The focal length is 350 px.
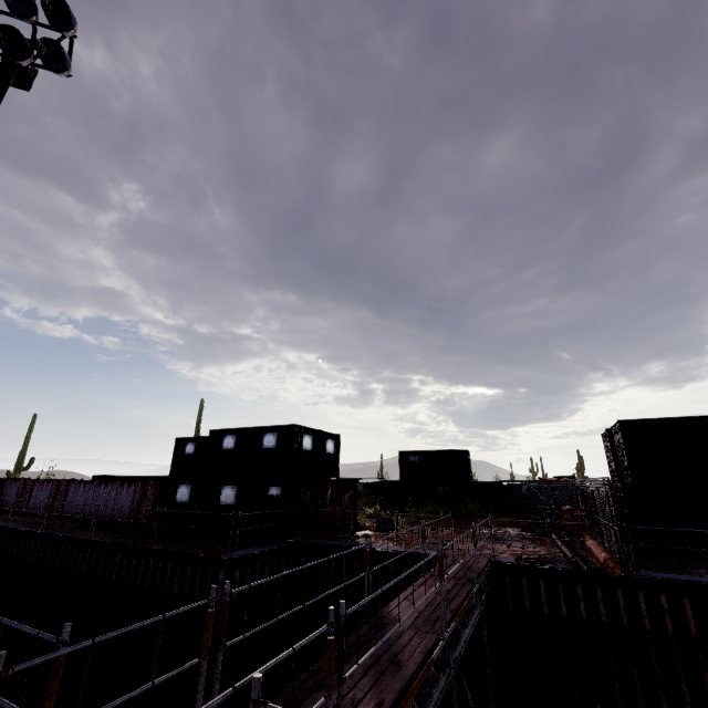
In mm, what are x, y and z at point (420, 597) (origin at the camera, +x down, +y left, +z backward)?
(5512, -1513, -8000)

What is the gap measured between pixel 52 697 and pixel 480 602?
9.62 metres

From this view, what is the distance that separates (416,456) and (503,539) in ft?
50.1

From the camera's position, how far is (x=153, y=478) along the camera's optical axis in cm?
1809

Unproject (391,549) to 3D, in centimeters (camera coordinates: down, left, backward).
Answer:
(764, -145, -1385)

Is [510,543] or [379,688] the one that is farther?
[510,543]

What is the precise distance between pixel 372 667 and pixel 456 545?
11.0 meters

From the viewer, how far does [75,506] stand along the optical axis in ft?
66.1

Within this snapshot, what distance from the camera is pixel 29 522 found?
790 inches

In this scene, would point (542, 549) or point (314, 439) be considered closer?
point (542, 549)

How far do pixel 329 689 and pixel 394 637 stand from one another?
363 cm

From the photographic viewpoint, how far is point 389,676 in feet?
15.8

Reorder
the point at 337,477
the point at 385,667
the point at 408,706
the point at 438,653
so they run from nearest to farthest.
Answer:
the point at 408,706, the point at 385,667, the point at 438,653, the point at 337,477

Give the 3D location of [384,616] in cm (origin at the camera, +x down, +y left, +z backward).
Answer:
(514, -60, -693)

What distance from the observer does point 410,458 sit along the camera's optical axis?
3197 centimetres

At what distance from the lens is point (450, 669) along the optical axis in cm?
598

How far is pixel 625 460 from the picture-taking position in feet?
51.4

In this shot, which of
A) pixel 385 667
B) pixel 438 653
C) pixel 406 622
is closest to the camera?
pixel 385 667

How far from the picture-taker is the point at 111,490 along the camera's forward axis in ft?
63.0

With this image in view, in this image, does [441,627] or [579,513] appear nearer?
[441,627]

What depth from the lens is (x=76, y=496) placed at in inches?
802

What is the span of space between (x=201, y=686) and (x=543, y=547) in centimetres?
1451

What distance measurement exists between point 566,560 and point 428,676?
9.14 metres
